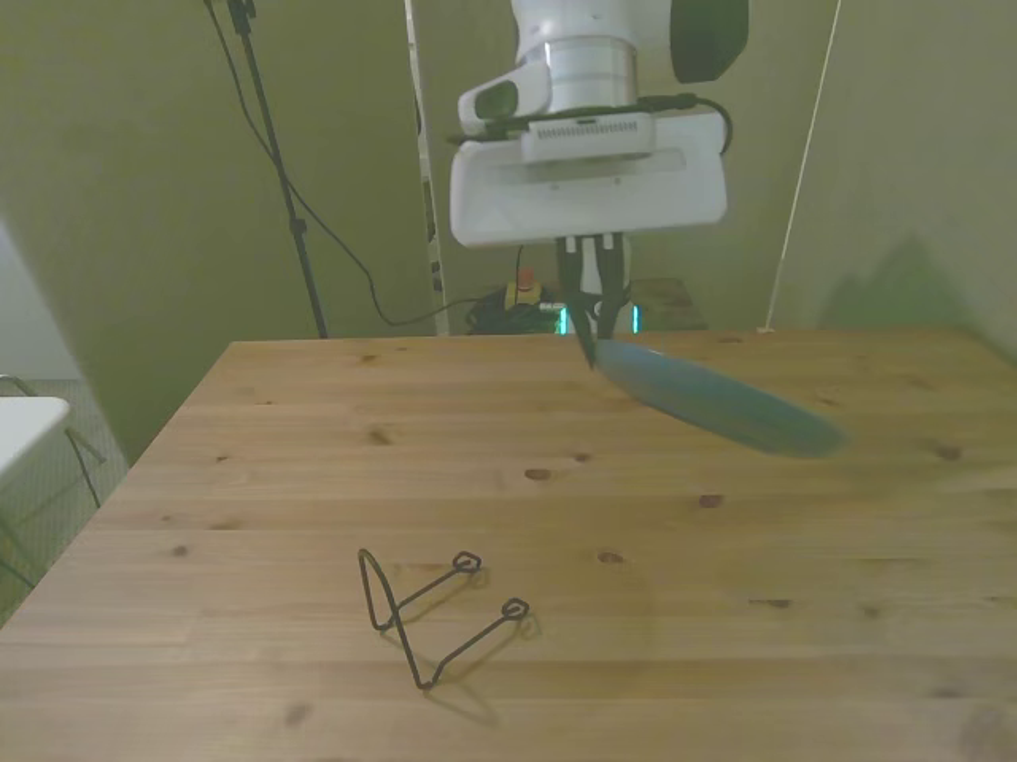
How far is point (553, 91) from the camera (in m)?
0.420
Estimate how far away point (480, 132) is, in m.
0.439
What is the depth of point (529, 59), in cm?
42.9
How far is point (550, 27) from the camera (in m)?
0.417
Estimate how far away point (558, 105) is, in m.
0.420
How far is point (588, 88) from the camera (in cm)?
41.5
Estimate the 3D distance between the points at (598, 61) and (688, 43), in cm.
11.3
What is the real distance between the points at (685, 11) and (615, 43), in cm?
9.4
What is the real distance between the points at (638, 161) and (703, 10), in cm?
13.2
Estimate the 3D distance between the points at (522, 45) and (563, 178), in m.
0.096
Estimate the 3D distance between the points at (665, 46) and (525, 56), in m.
0.127
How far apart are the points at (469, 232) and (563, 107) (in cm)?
10.7
